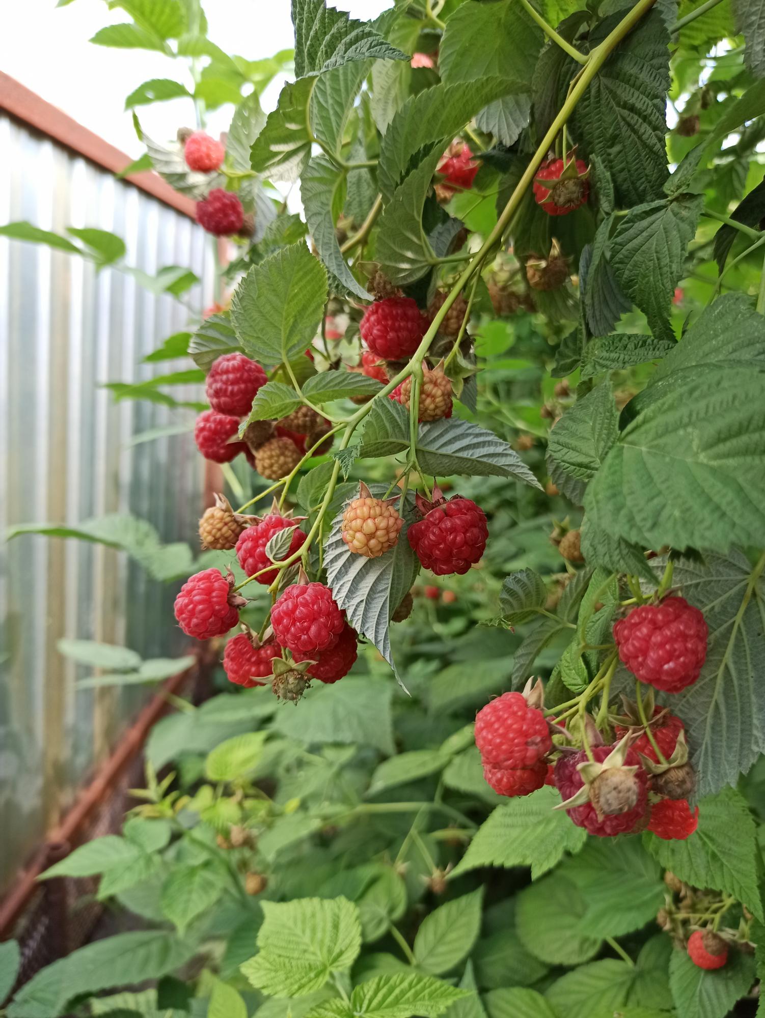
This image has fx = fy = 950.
How much is the distance from the ripe red raspberry near (x=663, y=643) to the unripe orange raspberry near (x=371, y=524)?
1) 0.110 m
2) 0.166 m
3) 0.073 m
Answer: 3
Between the green leaf near (x=371, y=579) and the spot at pixel (x=700, y=488), what's the distance?
1) 0.311 m
2) 0.084 m
3) 0.162 m
Answer: 2
How far is the ripe red raspberry near (x=663, y=643) from where the picture was taken?
1) 0.216 m
2) 0.400 m
Answer: 1
